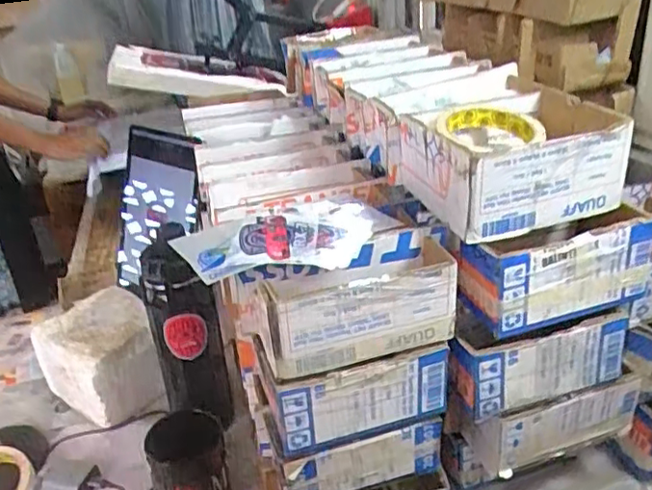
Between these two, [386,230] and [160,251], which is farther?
[160,251]

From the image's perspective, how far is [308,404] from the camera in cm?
49.6

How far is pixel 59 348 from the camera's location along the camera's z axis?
0.80 meters

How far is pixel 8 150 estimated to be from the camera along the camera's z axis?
1640 millimetres

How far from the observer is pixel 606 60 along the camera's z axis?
0.78 m

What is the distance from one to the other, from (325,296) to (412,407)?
15.5 centimetres

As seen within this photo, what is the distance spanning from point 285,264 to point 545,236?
226 millimetres

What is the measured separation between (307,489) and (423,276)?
0.23 metres

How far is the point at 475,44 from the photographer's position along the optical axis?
0.84 m

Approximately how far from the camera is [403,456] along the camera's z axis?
56.8 cm

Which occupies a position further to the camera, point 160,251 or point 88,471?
point 88,471

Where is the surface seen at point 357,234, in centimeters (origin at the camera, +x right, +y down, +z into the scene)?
(2.7, -0.9, 53.0)

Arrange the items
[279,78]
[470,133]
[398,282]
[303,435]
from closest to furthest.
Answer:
[398,282] < [303,435] < [470,133] < [279,78]

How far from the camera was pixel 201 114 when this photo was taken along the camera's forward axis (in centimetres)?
91.2

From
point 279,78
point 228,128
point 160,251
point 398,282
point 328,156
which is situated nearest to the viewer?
point 398,282

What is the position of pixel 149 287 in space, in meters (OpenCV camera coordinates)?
(-0.196, 0.047, 0.682)

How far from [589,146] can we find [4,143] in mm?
1525

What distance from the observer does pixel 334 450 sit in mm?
538

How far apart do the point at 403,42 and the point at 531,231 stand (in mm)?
410

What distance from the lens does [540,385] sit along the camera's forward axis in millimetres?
548

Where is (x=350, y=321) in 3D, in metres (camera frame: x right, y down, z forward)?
(0.018, 0.058, 0.468)

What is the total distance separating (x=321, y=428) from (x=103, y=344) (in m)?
0.40
